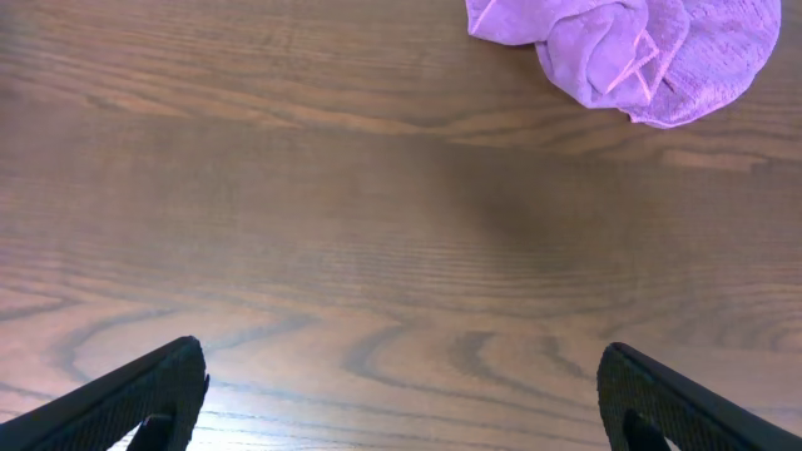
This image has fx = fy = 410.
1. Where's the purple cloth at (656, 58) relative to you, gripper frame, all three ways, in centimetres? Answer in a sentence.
The three-part move needed to put the fingertips on the purple cloth at (656, 58) is 25.5 cm right, 5.5 cm up and 36.4 cm forward.
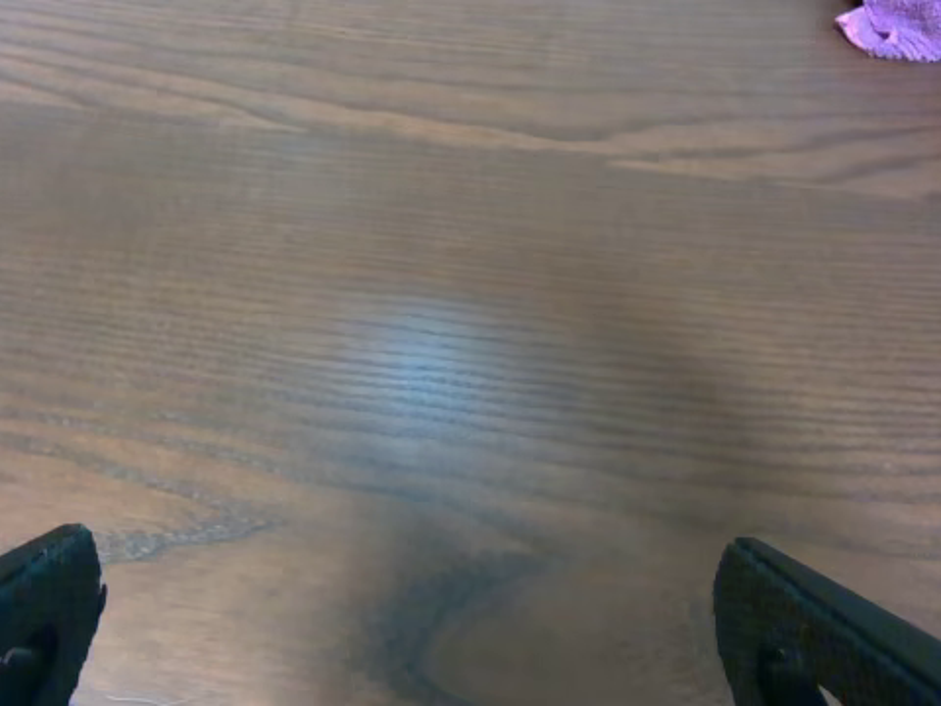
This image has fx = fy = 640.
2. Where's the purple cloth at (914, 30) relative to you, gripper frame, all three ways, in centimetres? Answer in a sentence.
The three-part move needed to put the fingertips on the purple cloth at (914, 30) is 26.4 cm right, 8.6 cm up and 29.7 cm forward.
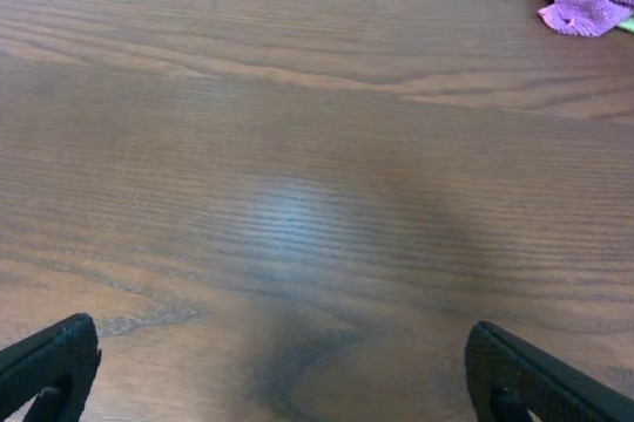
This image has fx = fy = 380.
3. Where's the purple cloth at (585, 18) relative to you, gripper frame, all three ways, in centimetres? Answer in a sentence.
The three-part move needed to put the fingertips on the purple cloth at (585, 18) is 26.4 cm right, 8.7 cm up and 29.8 cm forward.
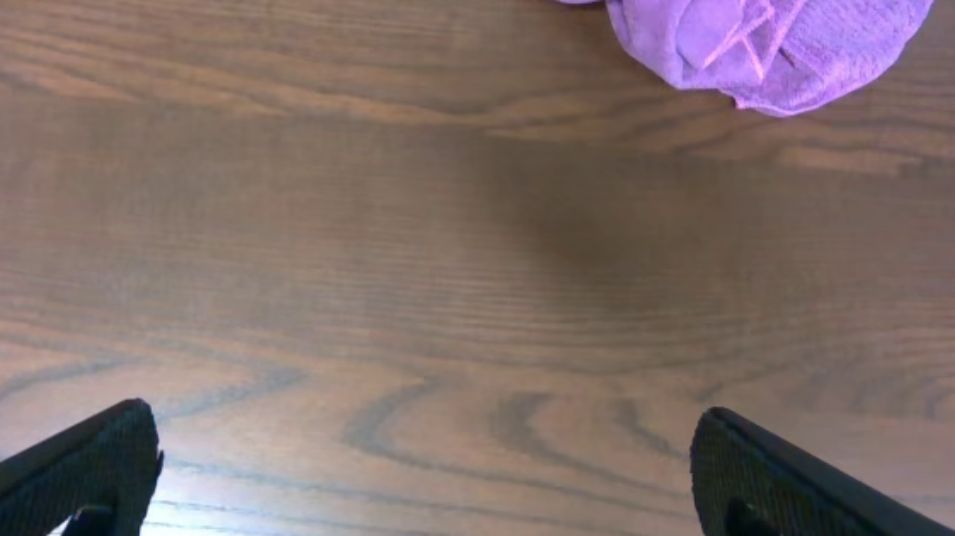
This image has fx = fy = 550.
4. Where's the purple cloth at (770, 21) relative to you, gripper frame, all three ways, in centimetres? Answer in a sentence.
The three-part move needed to put the fingertips on the purple cloth at (770, 21) is 25.5 cm right, 5.5 cm up and 36.4 cm forward.
